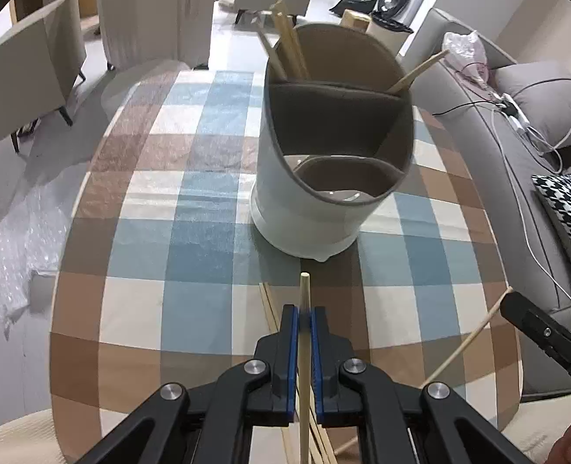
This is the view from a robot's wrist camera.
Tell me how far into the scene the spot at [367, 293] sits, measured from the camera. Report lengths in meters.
0.255

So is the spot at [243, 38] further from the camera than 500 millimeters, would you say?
Yep.

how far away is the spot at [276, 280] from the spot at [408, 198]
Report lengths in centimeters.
21.0

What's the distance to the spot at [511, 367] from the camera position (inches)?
9.4

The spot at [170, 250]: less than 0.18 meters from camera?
Nope.

